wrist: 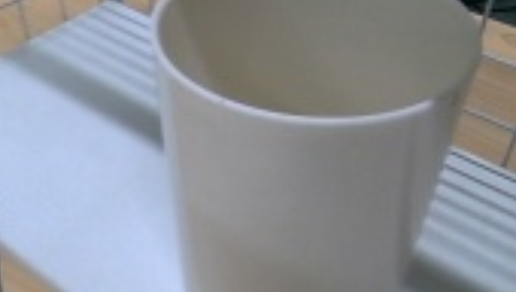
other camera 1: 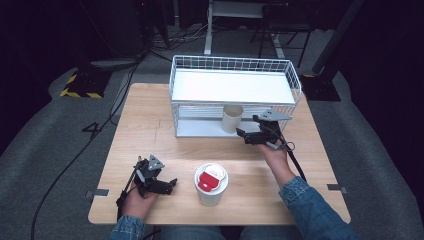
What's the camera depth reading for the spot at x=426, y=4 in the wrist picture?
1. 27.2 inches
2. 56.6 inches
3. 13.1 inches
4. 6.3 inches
4

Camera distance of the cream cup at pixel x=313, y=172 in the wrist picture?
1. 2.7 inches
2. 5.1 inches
2

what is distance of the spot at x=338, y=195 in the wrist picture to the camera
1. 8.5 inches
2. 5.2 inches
2

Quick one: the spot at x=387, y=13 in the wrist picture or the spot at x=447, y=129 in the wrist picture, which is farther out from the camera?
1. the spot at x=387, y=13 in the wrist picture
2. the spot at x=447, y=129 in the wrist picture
1

